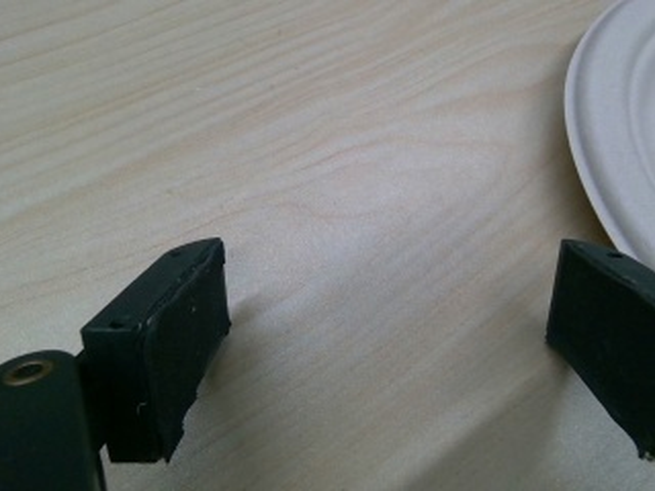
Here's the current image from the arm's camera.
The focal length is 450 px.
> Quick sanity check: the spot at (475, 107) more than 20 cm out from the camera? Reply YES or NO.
NO
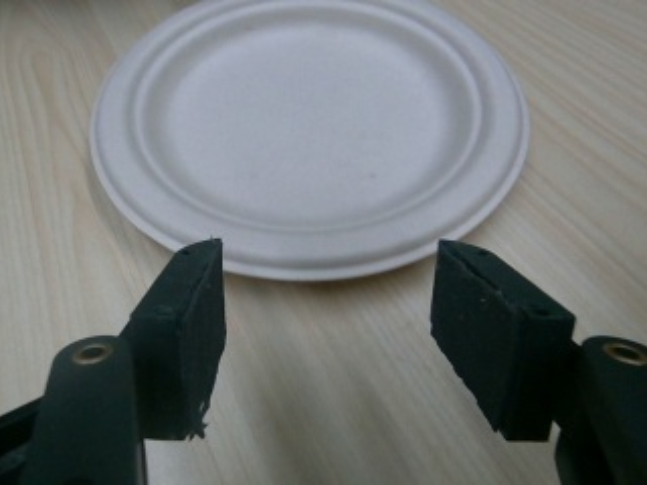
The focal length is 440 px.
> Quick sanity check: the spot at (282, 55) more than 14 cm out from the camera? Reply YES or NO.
YES
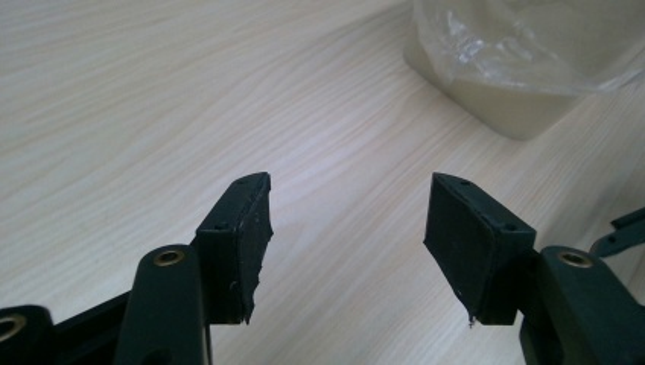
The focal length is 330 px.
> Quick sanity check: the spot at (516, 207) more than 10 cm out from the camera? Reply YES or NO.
YES
